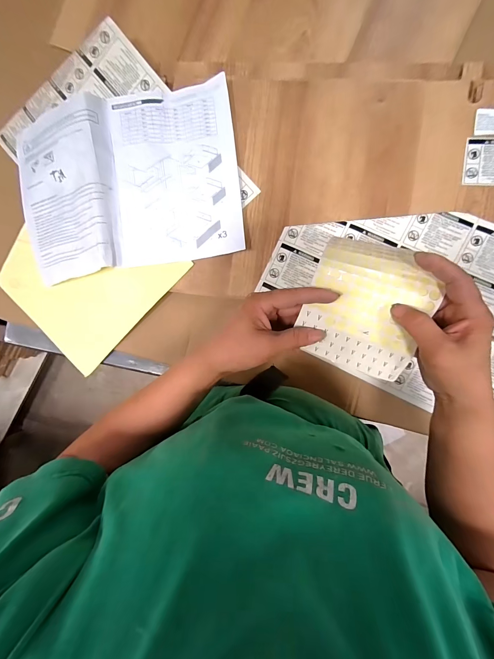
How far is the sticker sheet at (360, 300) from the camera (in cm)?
30.3
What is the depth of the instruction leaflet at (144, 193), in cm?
46.1
